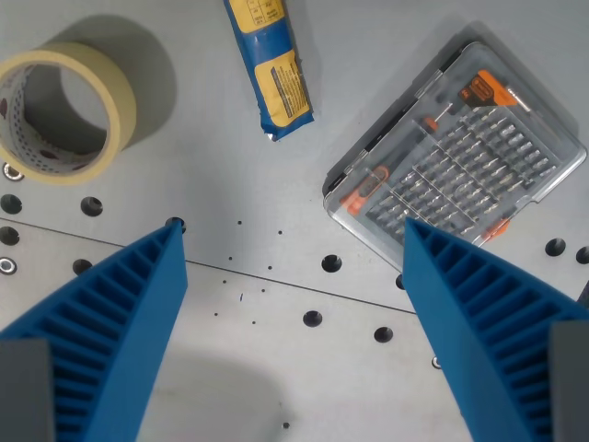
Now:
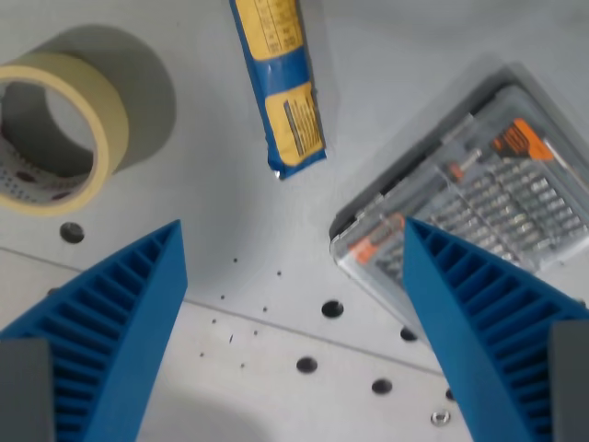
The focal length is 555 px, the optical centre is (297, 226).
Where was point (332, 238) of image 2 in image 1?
[325, 195]
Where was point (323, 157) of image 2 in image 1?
[311, 119]
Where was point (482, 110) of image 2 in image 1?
[450, 66]
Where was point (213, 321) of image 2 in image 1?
[224, 282]
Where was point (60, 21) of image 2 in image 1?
[70, 13]
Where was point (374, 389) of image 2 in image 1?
[376, 337]
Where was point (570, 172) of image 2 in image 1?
[534, 116]
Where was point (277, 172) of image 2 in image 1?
[270, 135]
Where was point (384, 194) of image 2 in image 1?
[368, 150]
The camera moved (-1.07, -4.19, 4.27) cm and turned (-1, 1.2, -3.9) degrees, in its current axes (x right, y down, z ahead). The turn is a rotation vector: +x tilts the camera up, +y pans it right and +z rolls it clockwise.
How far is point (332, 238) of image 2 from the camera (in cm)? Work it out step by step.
Same point in image 1: (325, 195)
Lens distortion: small
With the camera's turn undone = (325, 195) rotated by (1, -1.2, 3.9) degrees = (316, 187)
Disparity in y = 187 - 238 = -51 px
Pixels from centre = 187 - 226 = -39 px
Depth = (focal length · move down - pixels from centre · move ahead) / disparity = (555 · (-4.19) - (-39) · 4.27) / (-51) = (-2325.45 - (-166.53)) / (-51) = -2158.92 / (-51) = 42.3 cm
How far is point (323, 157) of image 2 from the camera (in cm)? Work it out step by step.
Same point in image 1: (311, 119)
Lens distortion: small
With the camera's turn undone = (311, 119) rotated by (1, -1.2, 3.9) degrees = (307, 110)
Disparity in y = 110 - 157 = -47 px
Pixels from centre = 110 - 226 = -116 px
Depth = (focal length · move down - pixels from centre · move ahead) / disparity = (555 · (-4.19) - (-116) · 4.27) / (-47) = (-2325.45 - (-495.32)) / (-47) = -1830.13 / (-47) = 38.9 cm
